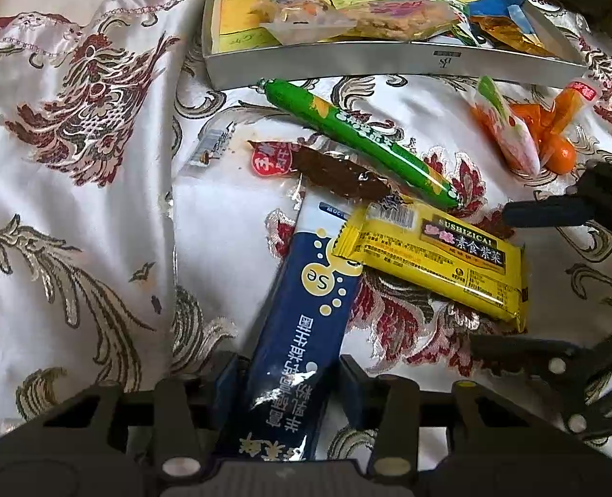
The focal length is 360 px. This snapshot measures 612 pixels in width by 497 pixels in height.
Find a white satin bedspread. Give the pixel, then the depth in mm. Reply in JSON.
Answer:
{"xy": [42, 240], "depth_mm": 136}

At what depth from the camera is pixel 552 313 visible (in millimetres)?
173

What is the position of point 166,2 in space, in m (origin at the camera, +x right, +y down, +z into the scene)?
(-0.145, -0.272, 0.301)

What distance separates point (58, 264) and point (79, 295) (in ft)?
0.064

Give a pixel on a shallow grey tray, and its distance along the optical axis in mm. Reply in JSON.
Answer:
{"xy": [381, 63], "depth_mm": 245}

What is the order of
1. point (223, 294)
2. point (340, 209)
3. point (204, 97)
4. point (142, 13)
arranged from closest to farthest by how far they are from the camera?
point (223, 294)
point (340, 209)
point (204, 97)
point (142, 13)

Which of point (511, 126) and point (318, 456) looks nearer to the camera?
point (318, 456)

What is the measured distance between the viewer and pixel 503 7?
1.019ft

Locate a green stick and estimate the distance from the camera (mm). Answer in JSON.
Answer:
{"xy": [362, 143], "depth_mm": 202}

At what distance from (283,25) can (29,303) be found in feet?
0.715

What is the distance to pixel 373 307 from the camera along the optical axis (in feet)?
0.579

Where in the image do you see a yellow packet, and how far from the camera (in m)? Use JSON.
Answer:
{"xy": [435, 254], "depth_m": 0.176}

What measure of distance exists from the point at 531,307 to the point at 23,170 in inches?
12.45

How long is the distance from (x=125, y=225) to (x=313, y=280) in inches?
3.73

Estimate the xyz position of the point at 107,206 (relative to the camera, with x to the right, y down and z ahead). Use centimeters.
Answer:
(-10.4, -2.4, 16.8)

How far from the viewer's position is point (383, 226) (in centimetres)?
18.1

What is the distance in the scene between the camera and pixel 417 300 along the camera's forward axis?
182mm

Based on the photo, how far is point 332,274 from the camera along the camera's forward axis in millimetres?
168

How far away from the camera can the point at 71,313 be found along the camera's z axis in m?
0.128

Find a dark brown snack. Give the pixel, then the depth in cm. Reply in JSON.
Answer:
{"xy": [338, 172], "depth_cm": 19.2}

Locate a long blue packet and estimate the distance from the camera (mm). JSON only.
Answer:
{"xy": [304, 327], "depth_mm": 154}

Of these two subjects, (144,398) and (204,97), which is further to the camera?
(204,97)

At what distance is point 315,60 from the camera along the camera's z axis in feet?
0.786
